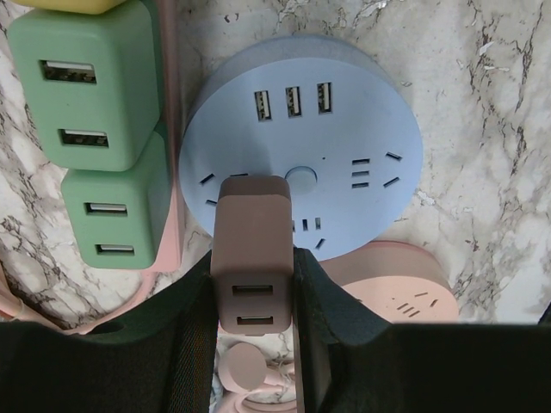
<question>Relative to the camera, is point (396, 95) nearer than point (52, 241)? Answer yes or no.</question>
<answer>yes</answer>
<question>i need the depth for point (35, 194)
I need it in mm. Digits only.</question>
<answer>201</answer>
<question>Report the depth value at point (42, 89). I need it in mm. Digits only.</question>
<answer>92</answer>
